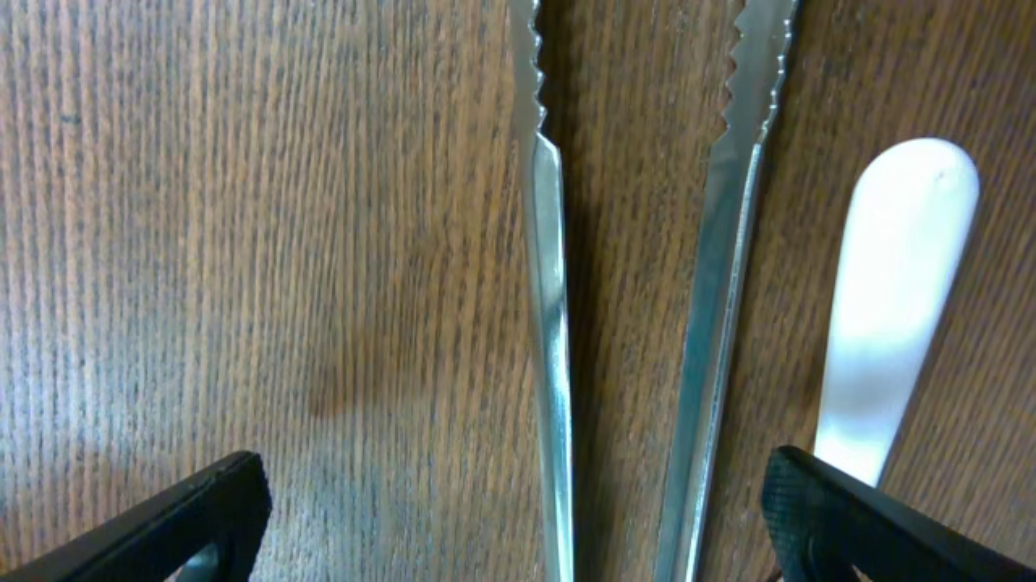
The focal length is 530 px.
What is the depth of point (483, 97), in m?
0.093
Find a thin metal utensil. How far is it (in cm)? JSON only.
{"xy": [724, 207], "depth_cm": 9.8}
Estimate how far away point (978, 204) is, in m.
0.099
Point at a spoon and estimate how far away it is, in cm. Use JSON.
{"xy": [915, 194], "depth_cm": 9.1}
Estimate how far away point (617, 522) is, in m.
0.117
